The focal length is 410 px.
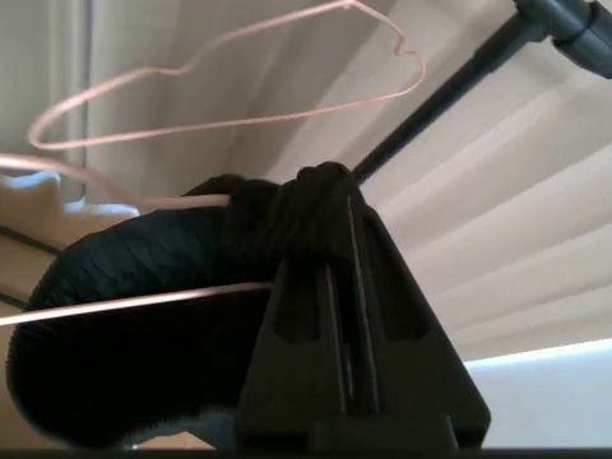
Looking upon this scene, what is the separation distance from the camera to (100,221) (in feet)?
3.960

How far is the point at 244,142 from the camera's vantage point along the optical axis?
86.8 centimetres

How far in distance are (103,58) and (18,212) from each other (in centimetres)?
62.6

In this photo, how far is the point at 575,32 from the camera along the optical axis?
0.230m

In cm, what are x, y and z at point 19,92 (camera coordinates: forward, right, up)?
(84.9, -60.3, 28.9)

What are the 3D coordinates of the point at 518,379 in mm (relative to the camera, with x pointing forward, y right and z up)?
(1305, 679, -480)

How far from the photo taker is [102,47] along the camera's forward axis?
73.0 centimetres

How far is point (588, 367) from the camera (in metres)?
1.125

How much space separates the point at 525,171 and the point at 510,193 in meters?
0.063

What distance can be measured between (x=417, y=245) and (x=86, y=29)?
79.9cm

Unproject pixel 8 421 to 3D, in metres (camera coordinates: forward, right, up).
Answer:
(0.959, -0.712, -0.459)

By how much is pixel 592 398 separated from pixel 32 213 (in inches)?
63.50

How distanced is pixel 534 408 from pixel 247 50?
1248 mm

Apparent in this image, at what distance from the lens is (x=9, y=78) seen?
2.679 ft

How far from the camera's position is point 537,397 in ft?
3.971

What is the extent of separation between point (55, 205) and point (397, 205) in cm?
97.1

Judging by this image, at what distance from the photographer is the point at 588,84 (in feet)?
1.708

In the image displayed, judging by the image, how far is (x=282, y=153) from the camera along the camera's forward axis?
2.840 feet
